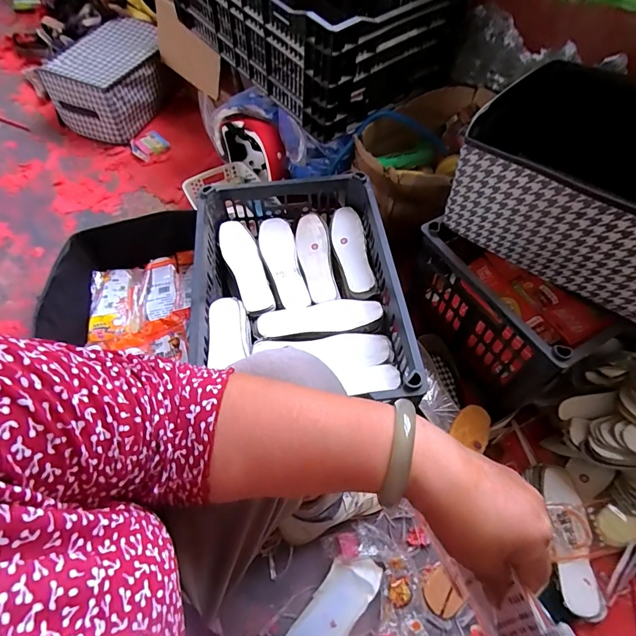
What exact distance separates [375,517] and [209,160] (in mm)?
1121

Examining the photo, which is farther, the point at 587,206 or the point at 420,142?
the point at 420,142

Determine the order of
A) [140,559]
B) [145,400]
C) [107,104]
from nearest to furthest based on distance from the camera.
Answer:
[140,559] → [145,400] → [107,104]

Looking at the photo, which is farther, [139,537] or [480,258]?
[480,258]

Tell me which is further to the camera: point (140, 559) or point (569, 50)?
point (569, 50)

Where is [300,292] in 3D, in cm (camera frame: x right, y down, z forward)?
(-3.4, -4.8, 77.8)

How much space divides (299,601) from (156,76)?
5.187 ft

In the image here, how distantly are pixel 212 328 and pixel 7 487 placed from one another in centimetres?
52.1

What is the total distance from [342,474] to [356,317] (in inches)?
18.35

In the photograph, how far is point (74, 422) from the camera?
223 mm

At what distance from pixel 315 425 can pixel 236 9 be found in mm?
928

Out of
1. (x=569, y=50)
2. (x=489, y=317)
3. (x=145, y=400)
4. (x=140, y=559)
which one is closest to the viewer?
(x=140, y=559)

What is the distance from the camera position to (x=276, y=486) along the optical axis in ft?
0.956

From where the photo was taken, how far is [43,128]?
1534 mm

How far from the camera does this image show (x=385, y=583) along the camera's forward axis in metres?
0.675

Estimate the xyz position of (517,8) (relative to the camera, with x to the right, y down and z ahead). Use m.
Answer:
(0.413, -0.639, 0.836)

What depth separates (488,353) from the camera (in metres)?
0.772

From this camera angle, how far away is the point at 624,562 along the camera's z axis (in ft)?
2.150

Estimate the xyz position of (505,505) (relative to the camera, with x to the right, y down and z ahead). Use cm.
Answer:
(11.8, 11.8, 25.5)

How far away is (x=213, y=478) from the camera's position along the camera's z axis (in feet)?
0.946

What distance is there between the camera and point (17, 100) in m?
1.762

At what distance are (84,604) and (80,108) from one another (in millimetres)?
1598

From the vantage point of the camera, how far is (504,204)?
2.051 ft
